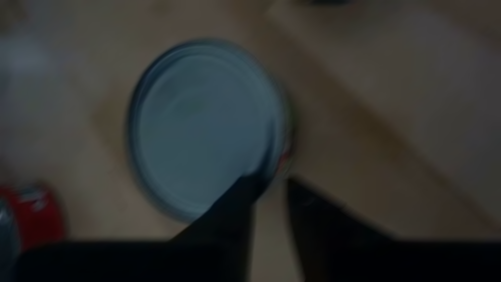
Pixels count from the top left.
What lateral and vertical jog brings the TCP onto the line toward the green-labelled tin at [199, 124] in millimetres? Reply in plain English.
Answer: 33 mm to the left and 25 mm up, then it's aligned.
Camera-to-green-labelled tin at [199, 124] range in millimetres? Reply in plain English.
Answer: Somewhere near 112 mm.
